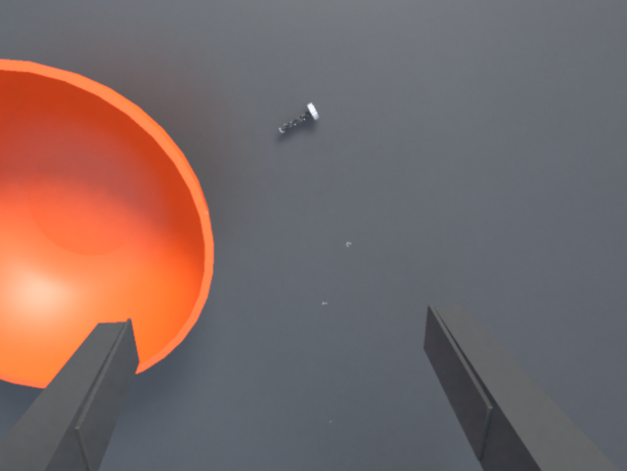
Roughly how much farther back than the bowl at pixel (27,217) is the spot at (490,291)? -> My estimate is 1.6in.
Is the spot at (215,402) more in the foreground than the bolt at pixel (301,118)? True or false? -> false
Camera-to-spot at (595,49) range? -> I'd say 7.9in.
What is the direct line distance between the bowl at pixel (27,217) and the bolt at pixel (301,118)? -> I'd say 5.1in.
